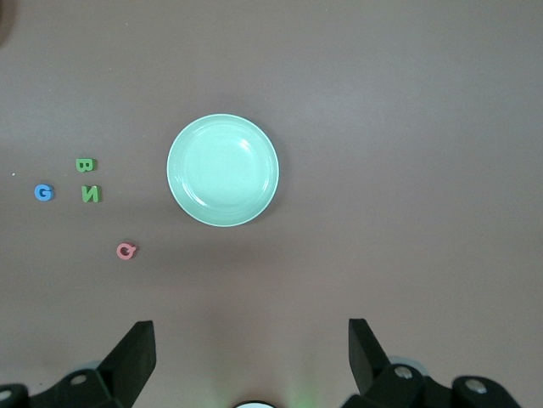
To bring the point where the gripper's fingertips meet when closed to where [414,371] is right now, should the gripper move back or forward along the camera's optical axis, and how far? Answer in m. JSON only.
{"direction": "back", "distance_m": 0.061}

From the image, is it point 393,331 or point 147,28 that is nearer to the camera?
point 147,28

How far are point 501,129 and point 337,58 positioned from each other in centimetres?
31.6

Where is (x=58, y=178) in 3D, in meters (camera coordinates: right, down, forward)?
(-0.409, -0.052, 0.618)

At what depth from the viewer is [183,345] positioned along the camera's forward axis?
66.9cm

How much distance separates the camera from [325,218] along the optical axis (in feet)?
2.010

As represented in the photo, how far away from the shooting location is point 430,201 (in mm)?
600

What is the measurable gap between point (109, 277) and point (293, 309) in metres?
0.371

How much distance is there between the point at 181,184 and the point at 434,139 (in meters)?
0.462

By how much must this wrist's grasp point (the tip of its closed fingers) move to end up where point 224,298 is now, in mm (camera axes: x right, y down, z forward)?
(-86, 124, 483)

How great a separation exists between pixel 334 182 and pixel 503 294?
0.394 meters

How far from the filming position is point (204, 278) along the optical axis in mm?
641

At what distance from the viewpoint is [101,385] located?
10.1cm

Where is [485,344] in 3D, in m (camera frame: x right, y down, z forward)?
(0.420, 0.275, 0.643)

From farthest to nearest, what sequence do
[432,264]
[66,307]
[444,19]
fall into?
1. [66,307]
2. [432,264]
3. [444,19]

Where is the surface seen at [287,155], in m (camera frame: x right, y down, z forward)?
(0.025, -0.091, 0.596)

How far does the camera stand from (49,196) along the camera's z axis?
24.27 inches

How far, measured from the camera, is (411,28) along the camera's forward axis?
553mm

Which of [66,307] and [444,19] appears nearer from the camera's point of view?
[444,19]

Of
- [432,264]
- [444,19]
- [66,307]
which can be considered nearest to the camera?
[444,19]

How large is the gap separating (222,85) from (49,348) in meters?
0.646

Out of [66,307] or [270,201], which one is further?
[66,307]

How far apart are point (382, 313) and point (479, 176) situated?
313mm

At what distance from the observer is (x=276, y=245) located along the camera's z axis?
2.051 ft

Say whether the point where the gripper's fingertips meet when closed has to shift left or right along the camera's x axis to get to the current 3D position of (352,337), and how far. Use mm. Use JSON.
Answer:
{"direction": "right", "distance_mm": 46}

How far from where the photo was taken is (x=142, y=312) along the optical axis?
2.165 feet

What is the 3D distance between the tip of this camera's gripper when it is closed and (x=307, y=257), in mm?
471
